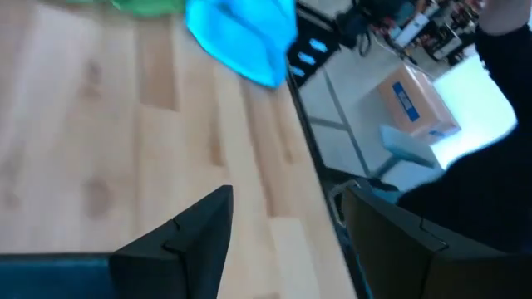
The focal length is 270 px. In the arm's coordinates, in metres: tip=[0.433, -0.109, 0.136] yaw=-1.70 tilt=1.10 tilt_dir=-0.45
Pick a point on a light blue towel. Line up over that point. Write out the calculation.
Light blue towel: pixel (243, 29)
Where the gripper would land: (180, 275)
Gap right in the picture ≈ 0.017 m
Gap up in the picture ≈ 0.338 m
Picture right, in the arm's axes = (cos(yaw), sin(yaw)) = (cos(-1.70), sin(-1.70)) = (-0.129, -0.992)
Picture up, in the arm's axes = (-sin(yaw), cos(yaw)) = (0.992, -0.129)
Move = gap right * picture right + gap up * picture up = 0.017 * (-0.129, -0.992) + 0.338 * (0.992, -0.129) = (0.333, -0.060) m
Goal = tip + move = (0.433, -0.109) + (0.333, -0.060) = (0.766, -0.169) m
Length of the move = sqrt(0.333^2 + (-0.060)^2) = 0.338 m
Lined up before the move (within 0.02 m)? 0.338 >= 0.02, so no
